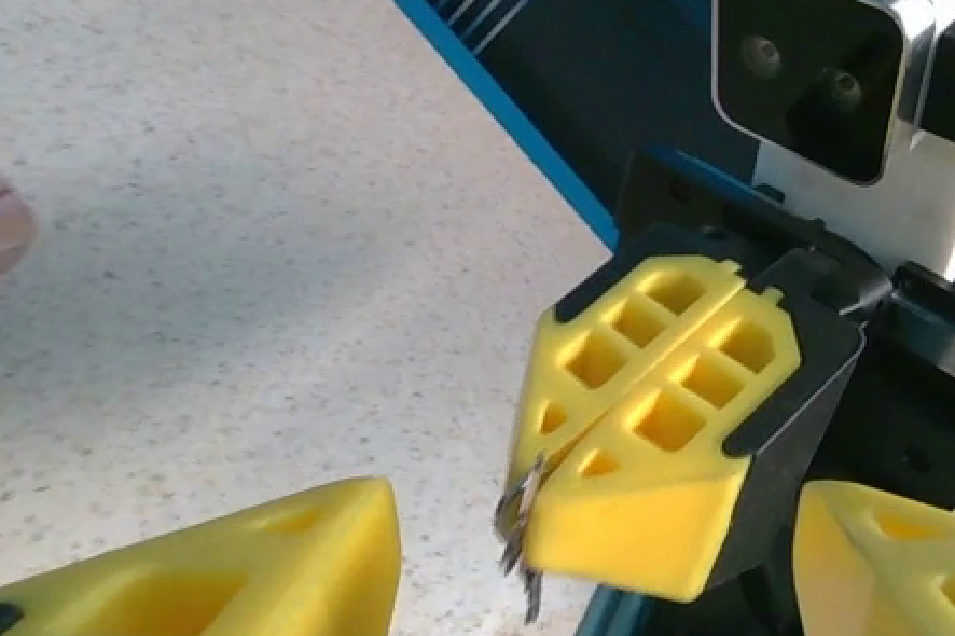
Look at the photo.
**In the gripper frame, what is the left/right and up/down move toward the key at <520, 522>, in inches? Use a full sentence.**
To line the gripper up with the key at <520, 522> in its own frame, it should move 0.5 in left and 1.4 in down.

